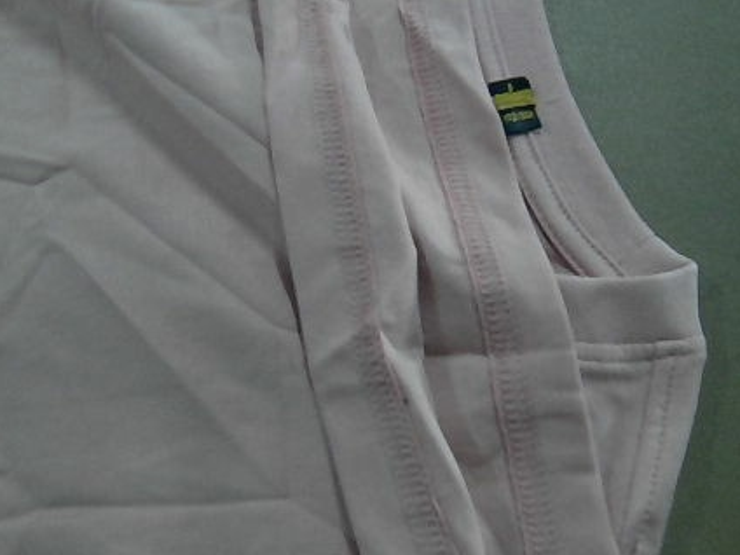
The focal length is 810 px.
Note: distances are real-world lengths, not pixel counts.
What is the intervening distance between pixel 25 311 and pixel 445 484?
113mm

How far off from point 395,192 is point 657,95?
0.081m

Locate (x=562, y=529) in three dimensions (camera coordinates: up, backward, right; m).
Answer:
(-0.057, -0.180, 0.044)

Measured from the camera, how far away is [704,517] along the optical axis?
0.182 m

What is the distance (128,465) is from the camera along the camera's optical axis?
7.48 inches

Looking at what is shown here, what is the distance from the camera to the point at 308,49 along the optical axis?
22.7 centimetres

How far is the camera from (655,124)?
8.70 inches

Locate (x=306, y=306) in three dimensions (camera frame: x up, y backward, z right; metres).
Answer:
(-0.007, -0.201, -0.016)

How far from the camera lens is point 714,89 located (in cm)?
22.5

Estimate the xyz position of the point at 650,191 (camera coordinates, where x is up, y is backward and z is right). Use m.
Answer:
(0.023, -0.213, 0.074)

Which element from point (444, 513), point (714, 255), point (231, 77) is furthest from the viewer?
point (231, 77)

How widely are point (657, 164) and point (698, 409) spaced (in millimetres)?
67

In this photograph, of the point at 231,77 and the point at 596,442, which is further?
the point at 231,77

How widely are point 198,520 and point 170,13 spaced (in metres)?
0.142

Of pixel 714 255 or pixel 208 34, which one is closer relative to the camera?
pixel 714 255

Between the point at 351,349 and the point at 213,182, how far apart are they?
0.061 m

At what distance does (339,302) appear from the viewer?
0.657ft

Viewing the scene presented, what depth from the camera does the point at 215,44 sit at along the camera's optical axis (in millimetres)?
232

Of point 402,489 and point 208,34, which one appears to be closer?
point 402,489

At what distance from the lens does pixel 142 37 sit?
0.759 ft

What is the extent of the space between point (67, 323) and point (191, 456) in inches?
1.87

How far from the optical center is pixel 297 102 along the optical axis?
8.76 inches

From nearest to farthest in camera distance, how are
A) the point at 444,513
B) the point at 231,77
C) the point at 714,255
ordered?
the point at 444,513 → the point at 714,255 → the point at 231,77
